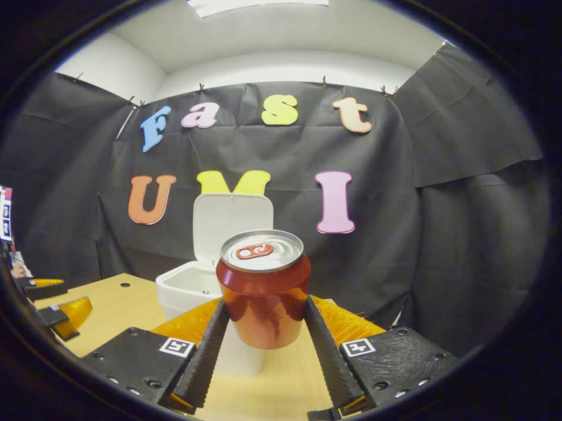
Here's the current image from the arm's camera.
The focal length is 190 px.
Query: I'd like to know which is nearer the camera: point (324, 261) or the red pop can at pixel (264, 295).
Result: red pop can at pixel (264, 295)
